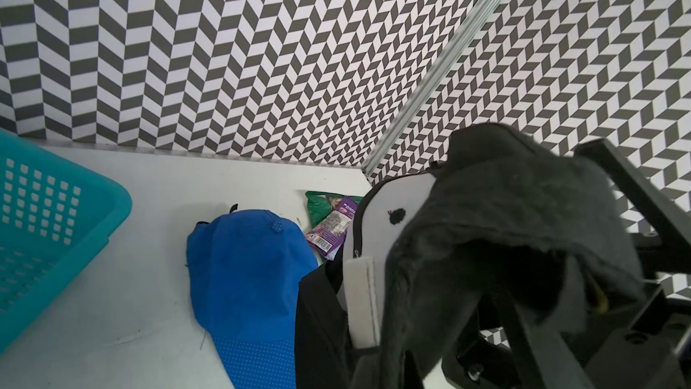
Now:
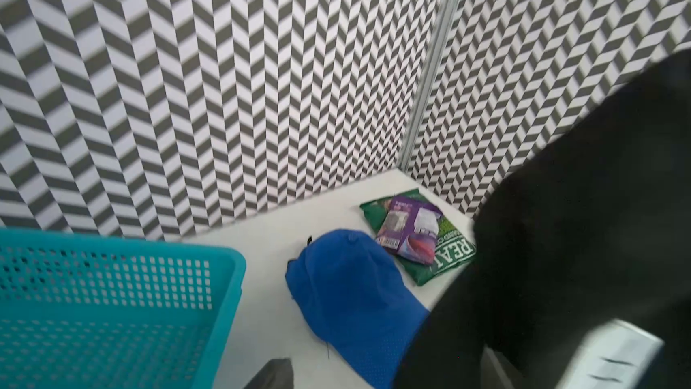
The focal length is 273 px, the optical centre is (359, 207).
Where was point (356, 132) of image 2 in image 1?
[331, 117]
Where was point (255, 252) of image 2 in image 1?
[166, 198]
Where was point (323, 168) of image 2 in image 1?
[281, 138]
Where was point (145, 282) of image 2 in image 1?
out of view
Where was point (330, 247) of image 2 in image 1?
[248, 226]
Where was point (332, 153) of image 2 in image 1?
[297, 126]
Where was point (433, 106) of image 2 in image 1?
[415, 125]
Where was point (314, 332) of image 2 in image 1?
[195, 313]
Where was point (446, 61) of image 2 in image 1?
[442, 89]
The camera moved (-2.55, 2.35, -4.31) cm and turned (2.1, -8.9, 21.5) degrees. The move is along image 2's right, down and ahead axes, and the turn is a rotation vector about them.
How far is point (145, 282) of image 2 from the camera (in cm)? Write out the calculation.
Match in image 1: out of view, so can't triangulate
Depth ≈ 36.7 cm
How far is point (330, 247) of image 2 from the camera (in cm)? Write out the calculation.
Match in image 1: (248, 226)
Lens distortion: small
Without the rotation = (248, 226) rotated by (-2.1, 8.9, -21.5) degrees = (309, 265)
Parallax in x = 309 - 330 = -21 px
Pixels from centre = 309 - 359 = -50 px
Depth = (focal length · move right - pixels from centre · move ahead) / parallax = (273 · (-2.55) - (-50) · (-4.31)) / (-21) = (-696.15 - 215.5) / (-21) = -911.65 / (-21) = 43.4 cm
